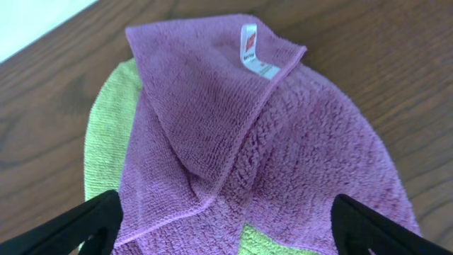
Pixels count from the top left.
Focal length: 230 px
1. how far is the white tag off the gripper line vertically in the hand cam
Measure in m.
up by 0.045
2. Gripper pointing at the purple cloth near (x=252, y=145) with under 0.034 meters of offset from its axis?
yes
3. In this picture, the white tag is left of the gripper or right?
right
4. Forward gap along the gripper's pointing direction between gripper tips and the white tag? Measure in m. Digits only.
0.066
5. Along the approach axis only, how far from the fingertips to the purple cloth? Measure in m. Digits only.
0.032
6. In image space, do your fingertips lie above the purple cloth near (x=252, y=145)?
no
